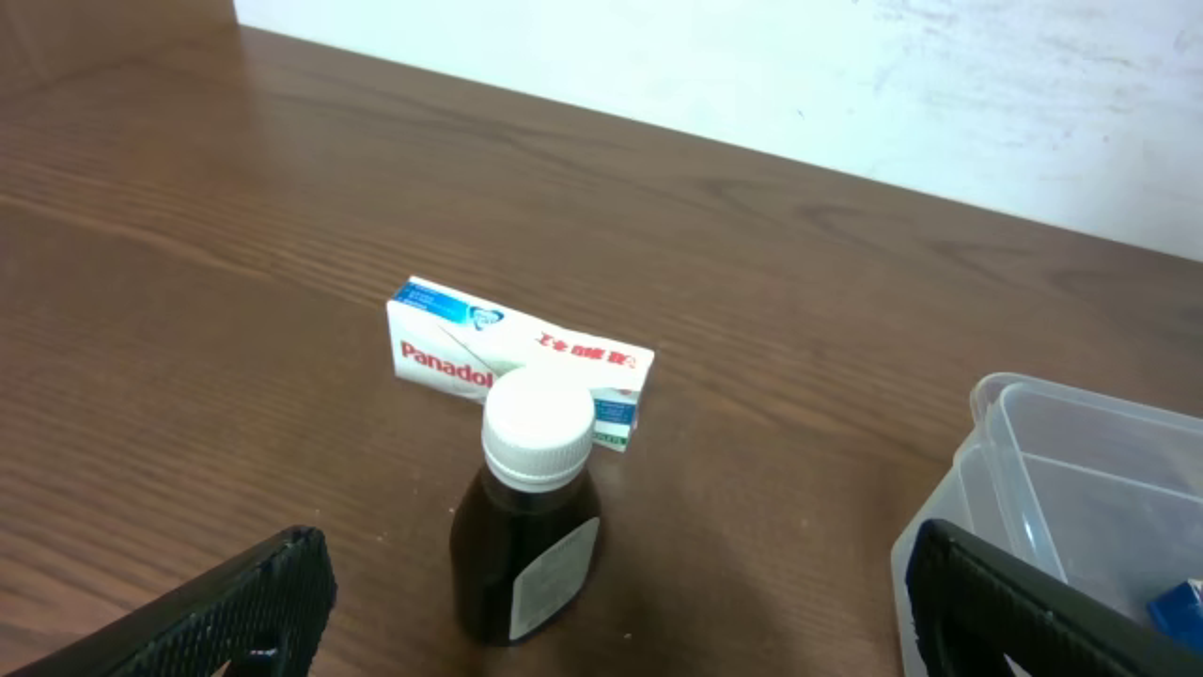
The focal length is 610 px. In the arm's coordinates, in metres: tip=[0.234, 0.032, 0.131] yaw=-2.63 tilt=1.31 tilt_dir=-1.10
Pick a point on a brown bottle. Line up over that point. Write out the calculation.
Brown bottle: pixel (529, 516)
Where the gripper would land: below the picture
Error right in the picture ≈ -0.010 m
Error up in the picture ≈ 0.046 m
Picture right, in the arm's axes = (cos(yaw), sin(yaw)) = (cos(-2.63), sin(-2.63)) = (-0.872, -0.490)
Picture up, in the arm's axes = (-sin(yaw), cos(yaw)) = (0.490, -0.872)
Move = error right × picture right + error up × picture up = -0.010 × (-0.872, -0.490) + 0.046 × (0.490, -0.872) = (0.031, -0.035) m
Goal = tip + move = (0.234, 0.032) + (0.031, -0.035) = (0.265, -0.003) m
Length of the move = √(0.031² + (-0.035)²) = 0.047 m
Lined up to begin with (within 0.02 m)? 0.047 ≥ 0.02, so no
